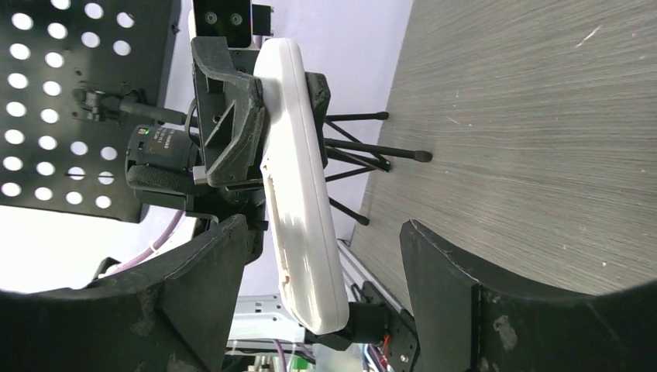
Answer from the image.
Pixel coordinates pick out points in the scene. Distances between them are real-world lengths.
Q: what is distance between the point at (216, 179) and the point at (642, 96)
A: 332 millimeters
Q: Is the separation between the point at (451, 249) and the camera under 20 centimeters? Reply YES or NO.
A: YES
